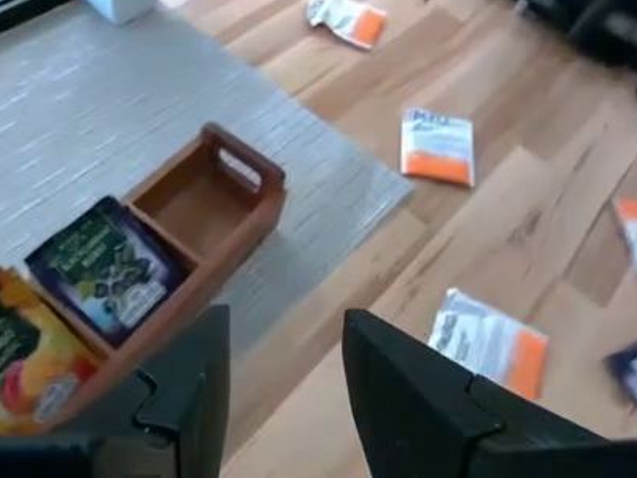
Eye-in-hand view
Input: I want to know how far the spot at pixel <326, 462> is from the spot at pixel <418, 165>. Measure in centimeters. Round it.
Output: It comes to 26 centimeters.
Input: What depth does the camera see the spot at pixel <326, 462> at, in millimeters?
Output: 322 millimeters.
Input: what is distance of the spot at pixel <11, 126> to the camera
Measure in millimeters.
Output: Approximately 391 millimeters.
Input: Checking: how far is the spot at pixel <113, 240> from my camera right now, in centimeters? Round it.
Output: Looks like 30 centimeters.
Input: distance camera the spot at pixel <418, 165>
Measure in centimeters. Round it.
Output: About 47 centimeters from the camera.
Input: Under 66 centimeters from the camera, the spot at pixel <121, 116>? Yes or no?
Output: yes
